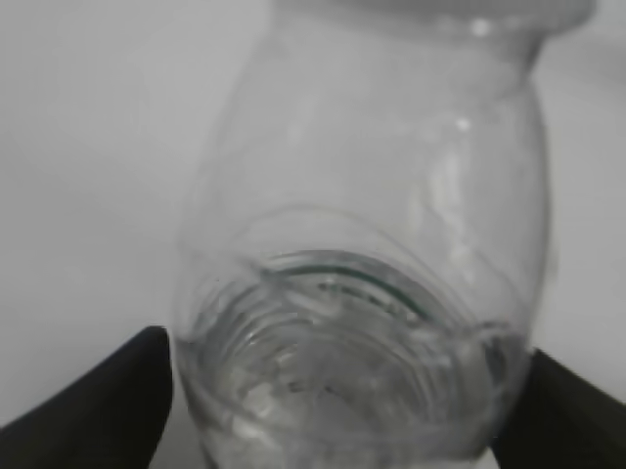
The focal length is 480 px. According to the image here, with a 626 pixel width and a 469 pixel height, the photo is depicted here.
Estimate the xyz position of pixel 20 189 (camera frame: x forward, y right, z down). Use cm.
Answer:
(25.5, -15.4, -1.6)

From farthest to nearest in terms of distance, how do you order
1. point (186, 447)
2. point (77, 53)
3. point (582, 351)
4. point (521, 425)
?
point (77, 53)
point (582, 351)
point (186, 447)
point (521, 425)

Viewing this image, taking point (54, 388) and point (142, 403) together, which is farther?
point (54, 388)

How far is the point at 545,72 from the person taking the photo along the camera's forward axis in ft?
1.337

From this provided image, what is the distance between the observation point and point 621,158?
32.9 cm

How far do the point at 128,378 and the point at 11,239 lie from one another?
0.570ft

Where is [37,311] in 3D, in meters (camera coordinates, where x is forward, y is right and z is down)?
(0.205, -0.116, 0.039)

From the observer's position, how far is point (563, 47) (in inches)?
17.63

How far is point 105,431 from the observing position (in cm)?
8.6

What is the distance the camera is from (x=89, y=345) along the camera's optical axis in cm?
19.6

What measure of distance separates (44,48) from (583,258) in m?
0.386

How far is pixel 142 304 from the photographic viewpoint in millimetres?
212

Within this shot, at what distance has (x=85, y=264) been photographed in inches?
8.81

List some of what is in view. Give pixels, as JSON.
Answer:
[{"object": "bottle", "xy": [372, 225]}]

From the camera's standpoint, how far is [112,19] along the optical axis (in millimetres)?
406

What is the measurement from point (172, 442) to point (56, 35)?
13.18 inches

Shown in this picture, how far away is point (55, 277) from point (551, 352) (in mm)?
221

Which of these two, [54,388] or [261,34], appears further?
[261,34]
